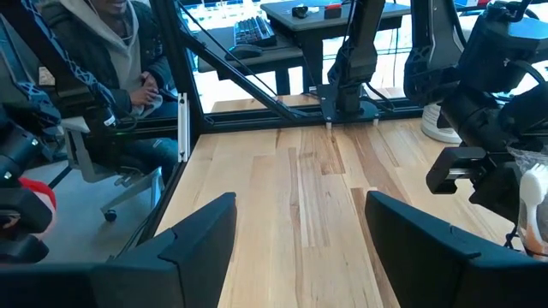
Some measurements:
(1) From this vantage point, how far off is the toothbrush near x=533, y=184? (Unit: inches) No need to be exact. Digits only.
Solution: 9
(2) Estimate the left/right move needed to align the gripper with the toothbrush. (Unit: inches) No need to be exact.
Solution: right: 8
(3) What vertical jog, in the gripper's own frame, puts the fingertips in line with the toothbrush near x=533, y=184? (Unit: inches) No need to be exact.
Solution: down: 2
